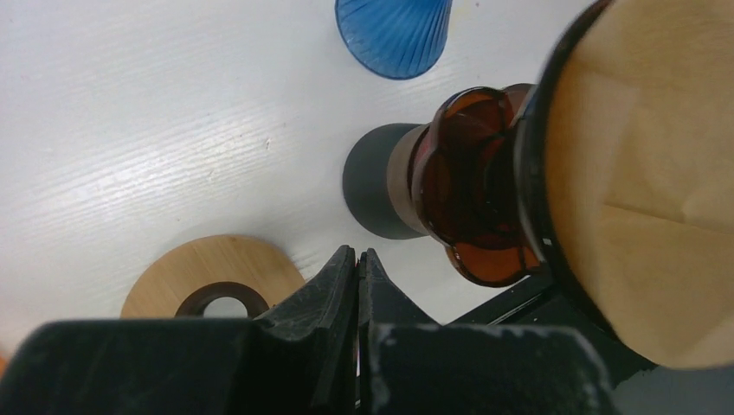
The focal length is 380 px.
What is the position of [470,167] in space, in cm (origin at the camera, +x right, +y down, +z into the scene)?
(3.9, -1.8, 14.9)

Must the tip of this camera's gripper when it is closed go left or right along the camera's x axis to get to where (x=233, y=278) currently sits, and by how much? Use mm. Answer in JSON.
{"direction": "left", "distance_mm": 86}

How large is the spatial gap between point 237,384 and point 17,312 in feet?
0.94

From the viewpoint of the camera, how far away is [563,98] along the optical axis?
8.5 cm

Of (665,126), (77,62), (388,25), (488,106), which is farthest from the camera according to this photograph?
(388,25)

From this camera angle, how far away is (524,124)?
0.10 metres

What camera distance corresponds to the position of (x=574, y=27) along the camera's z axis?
3.47 inches

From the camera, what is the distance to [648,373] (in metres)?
0.41

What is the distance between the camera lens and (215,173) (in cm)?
26.1

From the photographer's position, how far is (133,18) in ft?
0.79

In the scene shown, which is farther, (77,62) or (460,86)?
(460,86)

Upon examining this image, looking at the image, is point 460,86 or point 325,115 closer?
point 325,115

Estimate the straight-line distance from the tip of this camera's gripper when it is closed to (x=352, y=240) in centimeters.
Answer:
14.6

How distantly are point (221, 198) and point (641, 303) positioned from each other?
0.809 ft

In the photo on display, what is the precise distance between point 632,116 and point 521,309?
1.008ft

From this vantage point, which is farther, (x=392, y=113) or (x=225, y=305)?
(x=392, y=113)

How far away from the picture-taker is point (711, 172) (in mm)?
80

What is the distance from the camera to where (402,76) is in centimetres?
29.8

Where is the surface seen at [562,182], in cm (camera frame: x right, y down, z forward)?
(4.3, -0.7, 8.5)

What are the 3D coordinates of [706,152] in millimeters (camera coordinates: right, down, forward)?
(72, -13, 80)

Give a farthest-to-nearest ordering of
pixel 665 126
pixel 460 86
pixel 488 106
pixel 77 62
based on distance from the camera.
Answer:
pixel 460 86 > pixel 77 62 > pixel 488 106 > pixel 665 126

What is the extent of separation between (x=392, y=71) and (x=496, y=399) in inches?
11.49

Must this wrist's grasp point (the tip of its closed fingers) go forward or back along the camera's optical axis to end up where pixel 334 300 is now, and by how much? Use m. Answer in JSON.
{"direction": "back", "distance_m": 0.059}

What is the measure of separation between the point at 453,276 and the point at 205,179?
0.21 meters

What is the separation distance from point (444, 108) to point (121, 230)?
0.721 ft

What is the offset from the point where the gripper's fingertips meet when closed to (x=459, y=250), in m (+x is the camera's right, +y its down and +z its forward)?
(0.040, -0.001, 0.002)

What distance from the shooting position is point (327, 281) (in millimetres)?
104
